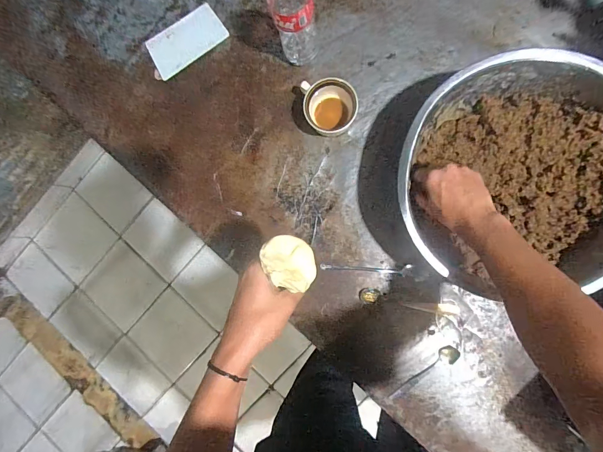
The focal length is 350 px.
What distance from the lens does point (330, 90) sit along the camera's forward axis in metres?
0.64

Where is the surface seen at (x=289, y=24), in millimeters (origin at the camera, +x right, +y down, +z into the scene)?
(-18, -300, 523)

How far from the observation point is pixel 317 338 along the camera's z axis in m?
0.65

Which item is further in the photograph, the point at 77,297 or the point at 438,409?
the point at 77,297

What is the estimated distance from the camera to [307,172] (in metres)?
0.66

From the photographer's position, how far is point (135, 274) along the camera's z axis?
1.50m

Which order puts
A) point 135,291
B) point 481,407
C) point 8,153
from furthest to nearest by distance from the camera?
point 135,291
point 8,153
point 481,407

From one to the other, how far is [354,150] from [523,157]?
0.902ft

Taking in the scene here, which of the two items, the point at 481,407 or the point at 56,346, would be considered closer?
the point at 481,407

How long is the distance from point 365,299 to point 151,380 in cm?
130.9

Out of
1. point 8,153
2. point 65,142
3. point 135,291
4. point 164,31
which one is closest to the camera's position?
point 164,31

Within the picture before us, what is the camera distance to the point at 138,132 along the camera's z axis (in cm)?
68.9

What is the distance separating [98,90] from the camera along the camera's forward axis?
70.7 cm

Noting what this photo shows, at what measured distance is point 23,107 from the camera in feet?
3.68

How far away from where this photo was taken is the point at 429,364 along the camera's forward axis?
62.1 cm

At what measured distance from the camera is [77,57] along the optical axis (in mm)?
723

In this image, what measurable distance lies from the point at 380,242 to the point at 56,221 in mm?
1519

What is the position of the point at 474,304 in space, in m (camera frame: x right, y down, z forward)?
(0.308, 0.141, 0.614)

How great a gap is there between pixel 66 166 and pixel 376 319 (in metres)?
1.41

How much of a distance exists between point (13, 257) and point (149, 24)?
4.528ft

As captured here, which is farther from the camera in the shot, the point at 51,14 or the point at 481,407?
the point at 51,14

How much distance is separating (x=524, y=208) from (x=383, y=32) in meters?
0.40

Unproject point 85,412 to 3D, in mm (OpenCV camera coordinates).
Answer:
(-971, 843, 1544)
